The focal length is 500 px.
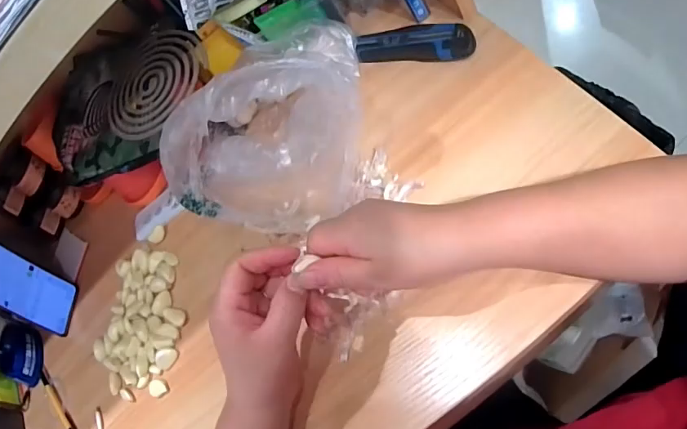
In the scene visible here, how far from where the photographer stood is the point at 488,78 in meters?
0.425

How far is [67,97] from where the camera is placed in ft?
1.859

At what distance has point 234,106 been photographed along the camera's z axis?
380mm

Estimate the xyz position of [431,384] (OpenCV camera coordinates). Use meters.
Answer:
(0.058, 0.128, 0.358)

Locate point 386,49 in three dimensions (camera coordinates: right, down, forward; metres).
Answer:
(0.040, -0.164, 0.485)

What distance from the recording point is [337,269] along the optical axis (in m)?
0.329

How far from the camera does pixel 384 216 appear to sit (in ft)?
1.042

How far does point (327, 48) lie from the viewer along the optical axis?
45.5 cm

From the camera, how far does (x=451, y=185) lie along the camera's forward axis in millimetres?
407

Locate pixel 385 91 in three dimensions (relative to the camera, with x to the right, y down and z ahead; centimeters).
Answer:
(4.0, -12.0, 48.4)

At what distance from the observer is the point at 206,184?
48.8cm

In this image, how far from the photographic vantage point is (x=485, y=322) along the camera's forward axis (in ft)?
1.152
